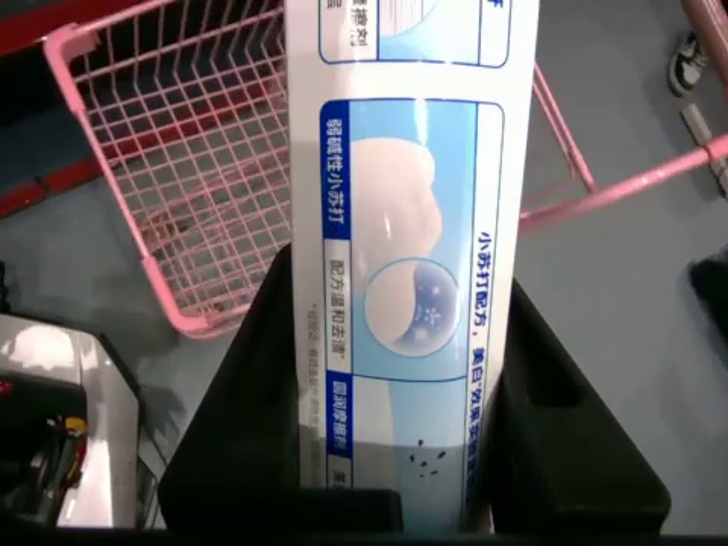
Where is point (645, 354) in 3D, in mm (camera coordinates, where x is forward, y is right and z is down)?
(1491, 815, 238)

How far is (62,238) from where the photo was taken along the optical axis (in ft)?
3.546

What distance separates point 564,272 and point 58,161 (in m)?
1.293

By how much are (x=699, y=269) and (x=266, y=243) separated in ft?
4.267

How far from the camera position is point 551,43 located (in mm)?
1517

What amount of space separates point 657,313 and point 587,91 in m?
0.698

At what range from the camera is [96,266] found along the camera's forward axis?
1104mm

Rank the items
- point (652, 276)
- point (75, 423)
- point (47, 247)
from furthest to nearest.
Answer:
point (652, 276) → point (47, 247) → point (75, 423)

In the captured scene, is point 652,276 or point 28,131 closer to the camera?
point 28,131

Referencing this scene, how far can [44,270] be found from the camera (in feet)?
3.509

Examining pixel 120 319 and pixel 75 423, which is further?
pixel 120 319

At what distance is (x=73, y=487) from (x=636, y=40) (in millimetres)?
1929

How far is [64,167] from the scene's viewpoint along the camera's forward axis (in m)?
1.023

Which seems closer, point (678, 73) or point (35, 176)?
point (35, 176)

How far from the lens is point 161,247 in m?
1.089

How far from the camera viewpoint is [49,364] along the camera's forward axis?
832 mm

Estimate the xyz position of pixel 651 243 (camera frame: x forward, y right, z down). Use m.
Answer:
(1.534, 0.856, -0.088)

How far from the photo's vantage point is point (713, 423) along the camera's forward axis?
1554 millimetres

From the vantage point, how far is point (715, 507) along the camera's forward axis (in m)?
1.530

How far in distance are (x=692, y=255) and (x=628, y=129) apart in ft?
1.425

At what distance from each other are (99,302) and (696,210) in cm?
173.0

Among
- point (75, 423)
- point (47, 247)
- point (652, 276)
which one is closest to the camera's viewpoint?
point (75, 423)

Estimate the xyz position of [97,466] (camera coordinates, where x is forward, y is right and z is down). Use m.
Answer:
(0.839, -0.462, 0.335)
